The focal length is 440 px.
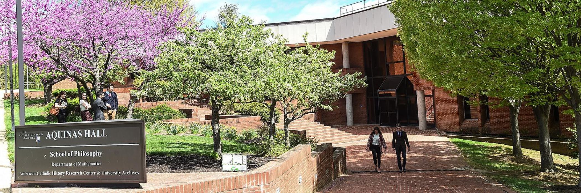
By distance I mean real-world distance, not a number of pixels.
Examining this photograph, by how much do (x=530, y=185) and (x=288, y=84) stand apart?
6.49m

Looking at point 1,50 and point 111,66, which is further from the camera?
point 111,66

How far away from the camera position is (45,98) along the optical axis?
2745 centimetres

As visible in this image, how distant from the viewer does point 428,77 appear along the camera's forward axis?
47.2 ft

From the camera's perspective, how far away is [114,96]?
12625mm

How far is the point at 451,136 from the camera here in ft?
75.5

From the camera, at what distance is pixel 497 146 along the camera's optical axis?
19.3m

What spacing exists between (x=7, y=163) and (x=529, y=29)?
10.3m

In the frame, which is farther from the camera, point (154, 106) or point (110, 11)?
point (154, 106)

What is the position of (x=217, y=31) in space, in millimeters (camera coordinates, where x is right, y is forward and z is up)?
(-1640, 9953, 1462)

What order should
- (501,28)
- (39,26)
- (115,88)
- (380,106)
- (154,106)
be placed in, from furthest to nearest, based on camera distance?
(115,88) → (380,106) → (154,106) → (39,26) → (501,28)

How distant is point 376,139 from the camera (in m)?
13.2

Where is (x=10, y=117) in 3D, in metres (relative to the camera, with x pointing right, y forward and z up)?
(-11.44, 18.05, -0.85)

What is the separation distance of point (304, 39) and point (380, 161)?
204 inches

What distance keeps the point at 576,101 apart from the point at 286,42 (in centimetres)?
800

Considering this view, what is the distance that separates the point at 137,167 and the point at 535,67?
8881 mm

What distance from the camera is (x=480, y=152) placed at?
17516 millimetres

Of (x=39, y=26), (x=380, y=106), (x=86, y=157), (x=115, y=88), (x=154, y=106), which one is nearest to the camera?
(x=86, y=157)

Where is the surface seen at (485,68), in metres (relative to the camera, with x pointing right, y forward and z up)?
(4.31, 9.73, 0.61)

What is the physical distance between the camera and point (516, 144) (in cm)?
1647

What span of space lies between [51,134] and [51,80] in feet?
69.6

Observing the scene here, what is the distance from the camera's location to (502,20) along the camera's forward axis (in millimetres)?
9039

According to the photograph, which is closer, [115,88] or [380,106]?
[380,106]
